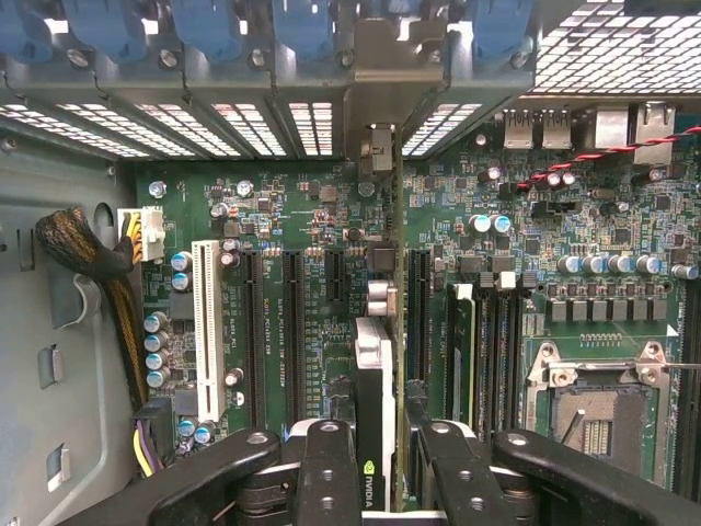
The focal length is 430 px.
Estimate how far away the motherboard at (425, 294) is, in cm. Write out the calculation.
Physical size ≈ 27.6 cm
Edge pixels: (142, 276), (686, 311)
Size in the image = √((686 − 142)² + (311 − 276)²) = 545 px
Depth = focal length × physical size ÷ size in the image = 430 × 27.6 ÷ 545 = 21.8 cm
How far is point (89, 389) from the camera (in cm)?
17.8
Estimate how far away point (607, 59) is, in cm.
13.6
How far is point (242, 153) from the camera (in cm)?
18.9
